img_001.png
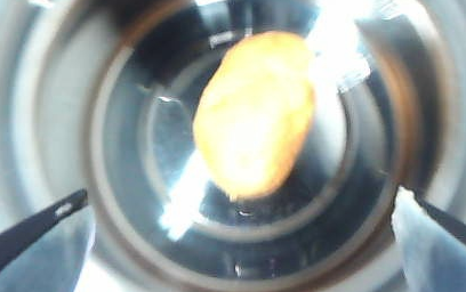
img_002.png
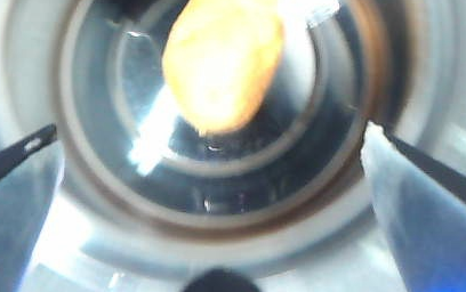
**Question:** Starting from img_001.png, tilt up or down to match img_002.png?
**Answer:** Down.

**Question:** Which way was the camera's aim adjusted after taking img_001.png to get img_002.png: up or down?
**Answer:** Down.

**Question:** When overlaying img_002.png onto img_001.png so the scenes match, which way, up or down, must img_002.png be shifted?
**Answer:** Down.

